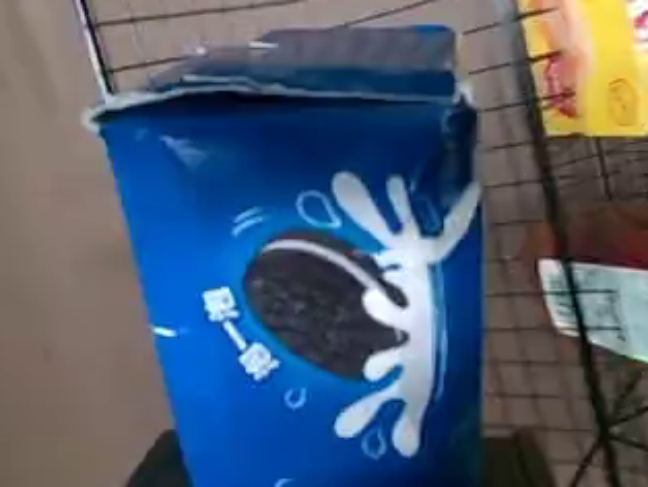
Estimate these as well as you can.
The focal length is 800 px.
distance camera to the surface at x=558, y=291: 15.8 inches
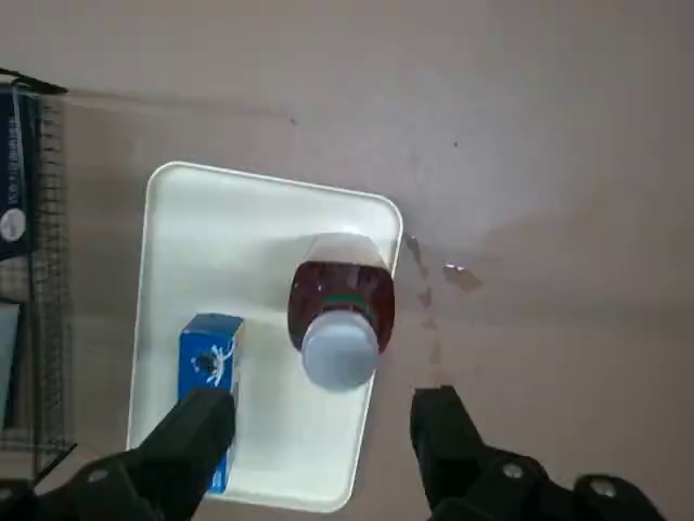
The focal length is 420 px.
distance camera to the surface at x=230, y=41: 16.2 inches
